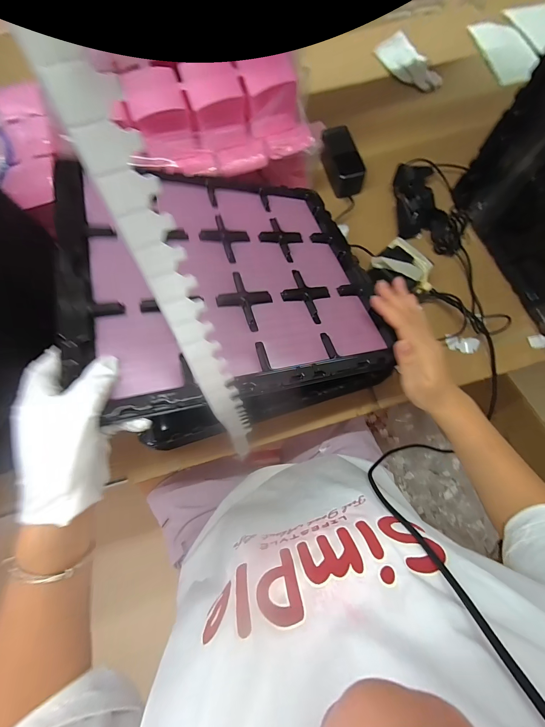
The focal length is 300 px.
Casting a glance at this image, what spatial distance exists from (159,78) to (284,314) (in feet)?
1.236

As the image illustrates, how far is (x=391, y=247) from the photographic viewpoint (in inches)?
19.84

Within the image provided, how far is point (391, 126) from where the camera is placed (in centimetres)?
61.8

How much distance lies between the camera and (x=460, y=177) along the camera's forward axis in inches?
21.71

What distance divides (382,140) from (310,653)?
0.812m

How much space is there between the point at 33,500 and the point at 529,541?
443mm

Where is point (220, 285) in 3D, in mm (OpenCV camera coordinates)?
(-62, -94, 361)

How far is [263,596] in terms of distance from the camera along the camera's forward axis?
0.237 metres

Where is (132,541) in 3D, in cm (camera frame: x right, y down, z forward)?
(-26.7, 33.8, 57.2)

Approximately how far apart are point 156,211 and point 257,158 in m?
0.391

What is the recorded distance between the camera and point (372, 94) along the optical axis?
0.665 meters

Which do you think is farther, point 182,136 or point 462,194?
point 462,194

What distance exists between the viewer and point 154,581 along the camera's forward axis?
0.596 meters

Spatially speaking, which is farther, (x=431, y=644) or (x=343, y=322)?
(x=343, y=322)

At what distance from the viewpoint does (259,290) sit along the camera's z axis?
14.56 inches

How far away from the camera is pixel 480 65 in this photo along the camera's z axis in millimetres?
658

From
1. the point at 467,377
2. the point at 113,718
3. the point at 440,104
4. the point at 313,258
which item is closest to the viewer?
the point at 113,718

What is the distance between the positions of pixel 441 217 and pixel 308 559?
58.3 centimetres

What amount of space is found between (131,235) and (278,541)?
0.983 ft

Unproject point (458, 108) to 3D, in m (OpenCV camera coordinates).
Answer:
(0.341, -0.466, 0.550)

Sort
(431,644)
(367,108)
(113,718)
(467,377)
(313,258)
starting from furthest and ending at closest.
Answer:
(367,108) → (467,377) → (313,258) → (113,718) → (431,644)

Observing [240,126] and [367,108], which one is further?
[367,108]

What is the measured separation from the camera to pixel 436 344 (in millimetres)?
345
